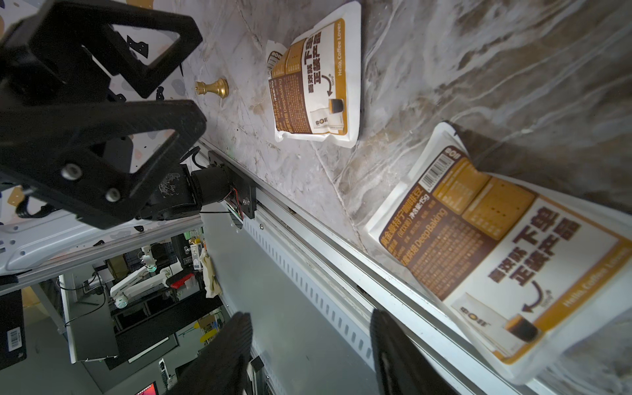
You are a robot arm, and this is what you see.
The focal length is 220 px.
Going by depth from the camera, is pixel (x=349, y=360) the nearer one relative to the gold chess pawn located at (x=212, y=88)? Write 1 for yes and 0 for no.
1
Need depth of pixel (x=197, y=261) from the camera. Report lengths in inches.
Around 33.0 in.
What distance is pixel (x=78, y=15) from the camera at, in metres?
Maybe 0.146 m.
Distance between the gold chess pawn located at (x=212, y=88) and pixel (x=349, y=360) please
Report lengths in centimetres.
It's about 42.1 cm.
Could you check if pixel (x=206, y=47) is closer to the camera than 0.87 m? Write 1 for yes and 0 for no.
1
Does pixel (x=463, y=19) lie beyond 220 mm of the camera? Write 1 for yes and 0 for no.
0
